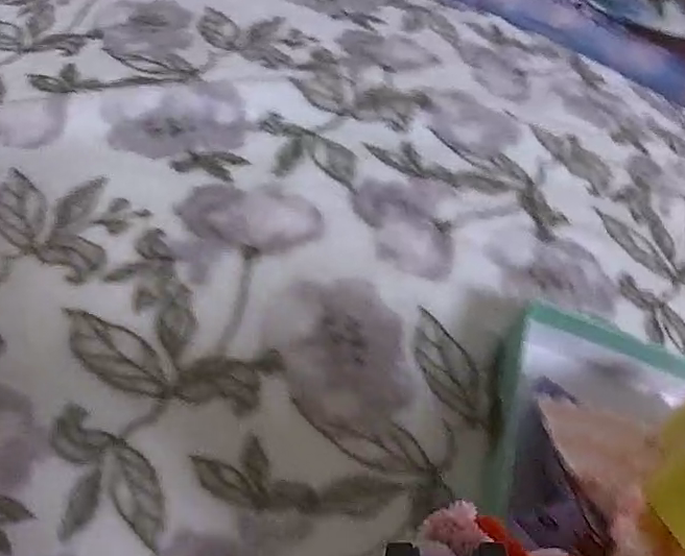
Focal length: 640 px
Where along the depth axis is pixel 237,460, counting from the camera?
~23.5 cm.

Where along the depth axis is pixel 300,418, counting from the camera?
~25.1 cm.

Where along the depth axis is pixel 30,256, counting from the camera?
~26.8 cm.

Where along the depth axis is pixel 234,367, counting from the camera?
~25.8 cm.

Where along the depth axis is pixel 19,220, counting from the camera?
~27.8 cm.

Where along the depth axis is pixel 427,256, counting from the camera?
~31.3 cm.

